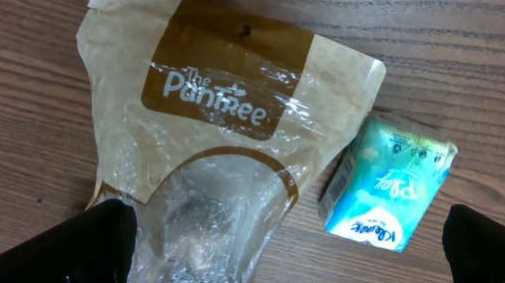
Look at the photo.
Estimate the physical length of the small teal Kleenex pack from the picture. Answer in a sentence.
Based on the photo, the length of the small teal Kleenex pack is estimated at 7.7 centimeters.

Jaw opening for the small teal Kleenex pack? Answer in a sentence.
For the small teal Kleenex pack, the width is 5.3 centimeters.

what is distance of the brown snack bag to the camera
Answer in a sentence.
The camera sees the brown snack bag at a depth of 16.6 centimeters.

